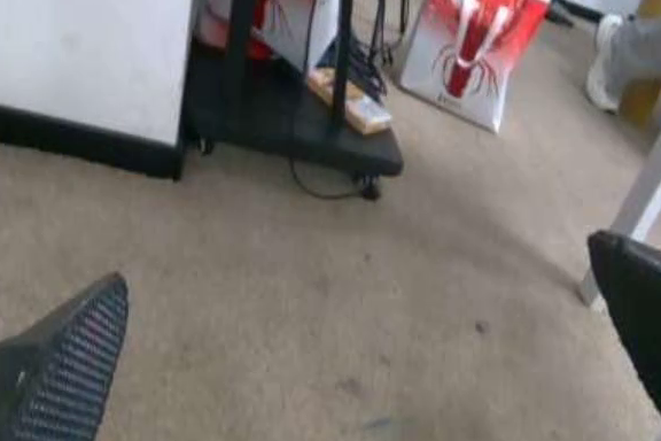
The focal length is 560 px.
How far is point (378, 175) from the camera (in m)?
1.01
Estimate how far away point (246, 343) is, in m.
0.71
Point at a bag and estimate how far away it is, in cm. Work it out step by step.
Pixel: (481, 13)
Opposite edges: (420, 12), (521, 53)
Size in the image = sqrt((521 - 420)^2 + (53 - 12)^2) = 109 px
Actual size ≈ 25.9 cm
Distance from the camera = focal length * actual size / size in the image = 560 * 25.9 / 109 = 133.1 cm
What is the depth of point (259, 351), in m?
0.71
